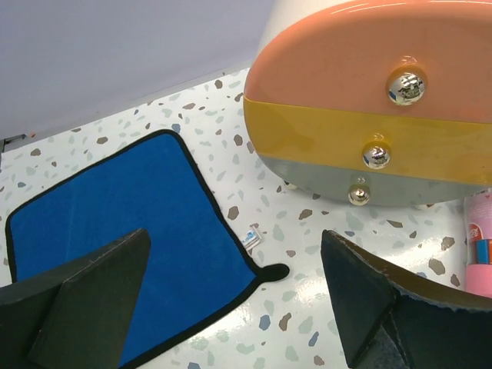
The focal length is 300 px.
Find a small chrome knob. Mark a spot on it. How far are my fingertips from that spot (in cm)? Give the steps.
Where the fingertips would meet: pixel (234, 236), depth: about 14.8 cm
Small chrome knob: pixel (407, 88), depth: about 17.4 cm
Ahead = object depth - fingertip depth = 17.4 - 14.8 = 2.6 cm
Right of the fingertips: about 10.0 cm
Down from the fingertips: about -8.2 cm
Total distance = sqrt(ahead^2 + right^2 + down^2) = sqrt(2.6^2 + 10.0^2 + (-8.2)^2) = 13.2 cm
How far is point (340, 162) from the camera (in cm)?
27.2
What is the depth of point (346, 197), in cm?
33.8
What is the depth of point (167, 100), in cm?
49.2
